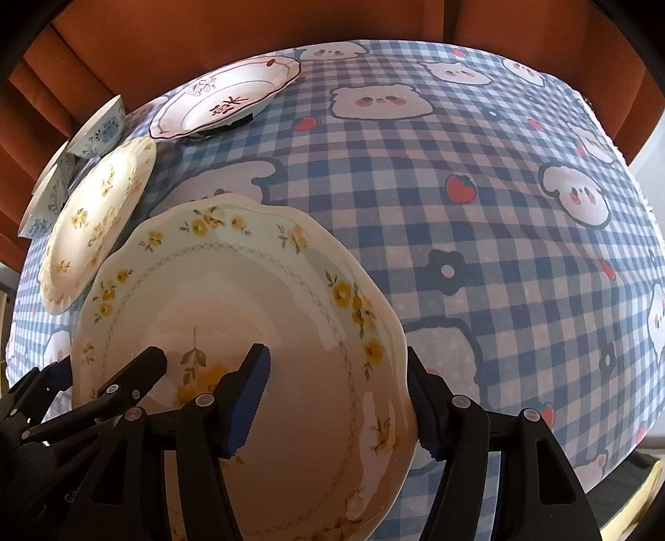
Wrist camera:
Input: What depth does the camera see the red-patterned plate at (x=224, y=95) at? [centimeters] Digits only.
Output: 22.9
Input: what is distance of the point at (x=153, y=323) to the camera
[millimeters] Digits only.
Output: 130
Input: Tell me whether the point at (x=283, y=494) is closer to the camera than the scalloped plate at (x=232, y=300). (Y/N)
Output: Y
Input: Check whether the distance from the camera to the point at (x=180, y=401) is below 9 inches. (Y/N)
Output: Y
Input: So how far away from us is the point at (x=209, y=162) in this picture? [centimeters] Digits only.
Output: 19.1
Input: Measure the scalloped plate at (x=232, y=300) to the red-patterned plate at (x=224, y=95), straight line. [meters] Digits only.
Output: 0.270
